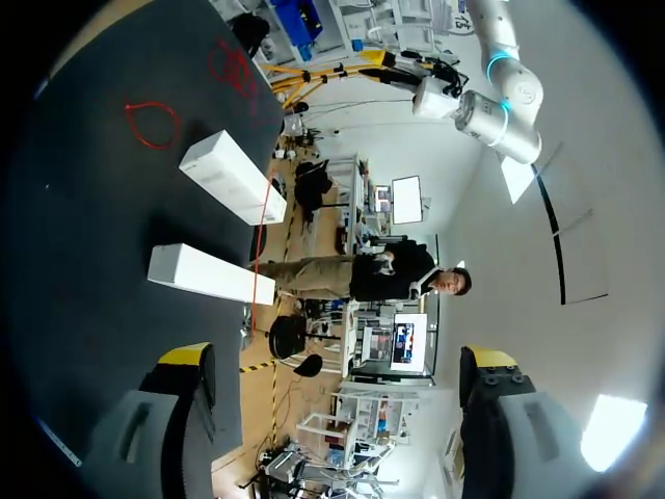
Of point (370, 366) and point (308, 384), the lower depth value goes to point (308, 384).
The distance between the camera and point (219, 377) comes out to 0.4 metres.
From the viewpoint of this photo, point (297, 417) is 2.3 metres away.
The camera sees point (357, 182) at a depth of 2.3 metres.
